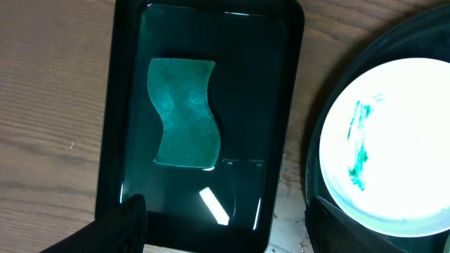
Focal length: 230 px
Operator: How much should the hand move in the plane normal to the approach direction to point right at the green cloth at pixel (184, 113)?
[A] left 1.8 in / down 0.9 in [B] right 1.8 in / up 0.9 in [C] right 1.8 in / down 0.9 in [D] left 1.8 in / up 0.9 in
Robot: A
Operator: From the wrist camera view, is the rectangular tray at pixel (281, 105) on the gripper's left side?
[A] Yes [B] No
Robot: B
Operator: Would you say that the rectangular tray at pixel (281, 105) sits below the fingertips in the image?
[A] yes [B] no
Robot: B
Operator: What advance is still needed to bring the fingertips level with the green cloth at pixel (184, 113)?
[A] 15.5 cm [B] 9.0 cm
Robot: A
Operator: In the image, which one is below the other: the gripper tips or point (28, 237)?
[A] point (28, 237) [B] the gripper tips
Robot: A
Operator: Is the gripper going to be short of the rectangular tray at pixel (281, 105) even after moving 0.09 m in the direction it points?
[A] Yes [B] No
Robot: A
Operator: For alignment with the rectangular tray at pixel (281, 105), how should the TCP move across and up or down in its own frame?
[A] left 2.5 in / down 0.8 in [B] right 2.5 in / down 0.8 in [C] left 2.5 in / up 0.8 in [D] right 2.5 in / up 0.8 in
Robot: B
